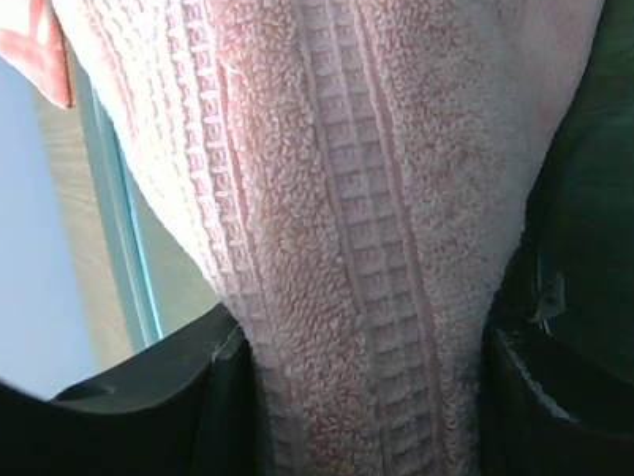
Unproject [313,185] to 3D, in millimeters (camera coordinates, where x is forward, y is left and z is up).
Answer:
(91, 0, 8)

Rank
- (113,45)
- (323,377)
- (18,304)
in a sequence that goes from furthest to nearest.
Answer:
(18,304)
(113,45)
(323,377)

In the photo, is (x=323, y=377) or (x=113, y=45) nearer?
(x=323, y=377)

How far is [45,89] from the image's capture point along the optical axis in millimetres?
615

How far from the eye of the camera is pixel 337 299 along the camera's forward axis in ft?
0.30

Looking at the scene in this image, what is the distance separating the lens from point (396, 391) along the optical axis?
0.301 ft

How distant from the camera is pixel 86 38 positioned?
0.10 meters

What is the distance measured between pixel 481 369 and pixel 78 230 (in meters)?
0.74

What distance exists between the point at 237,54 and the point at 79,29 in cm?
3.1

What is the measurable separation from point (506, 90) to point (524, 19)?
19mm

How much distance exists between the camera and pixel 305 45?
91 millimetres

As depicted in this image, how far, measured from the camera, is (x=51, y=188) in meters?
0.93

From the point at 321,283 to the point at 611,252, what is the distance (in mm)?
76

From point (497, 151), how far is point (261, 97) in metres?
0.04

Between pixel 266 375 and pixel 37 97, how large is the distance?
0.82 metres

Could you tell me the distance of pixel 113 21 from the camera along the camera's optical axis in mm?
100

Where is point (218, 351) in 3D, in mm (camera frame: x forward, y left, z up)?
(87, 13, -15)

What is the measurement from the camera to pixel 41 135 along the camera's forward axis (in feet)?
2.72

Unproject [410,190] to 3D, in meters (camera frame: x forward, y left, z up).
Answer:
(0.093, -0.014, 0.007)

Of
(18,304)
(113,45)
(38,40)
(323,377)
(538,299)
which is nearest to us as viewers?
(323,377)

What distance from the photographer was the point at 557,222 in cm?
14.3

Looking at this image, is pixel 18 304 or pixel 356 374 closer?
pixel 356 374

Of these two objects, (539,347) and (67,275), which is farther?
(67,275)
